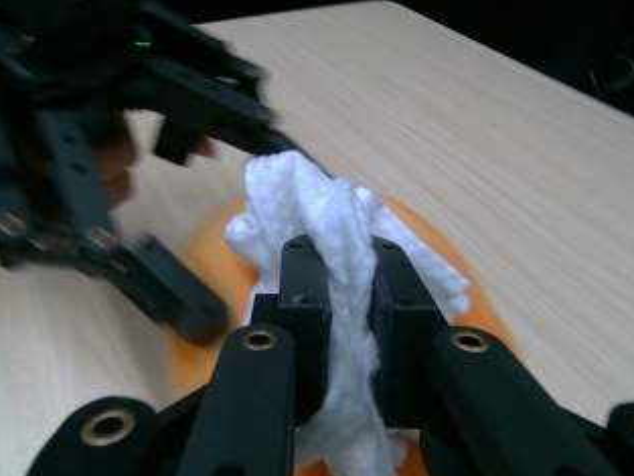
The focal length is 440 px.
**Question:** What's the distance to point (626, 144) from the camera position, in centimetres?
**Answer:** approx. 41.8 cm

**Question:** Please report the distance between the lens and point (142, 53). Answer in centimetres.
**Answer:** approx. 16.2 cm

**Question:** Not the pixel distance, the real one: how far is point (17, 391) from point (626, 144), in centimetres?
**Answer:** approx. 50.2 cm

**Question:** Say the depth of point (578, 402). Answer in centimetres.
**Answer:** approx. 22.3 cm

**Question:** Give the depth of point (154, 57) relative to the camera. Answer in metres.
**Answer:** approx. 0.167 m

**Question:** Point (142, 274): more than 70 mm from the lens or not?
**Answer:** yes

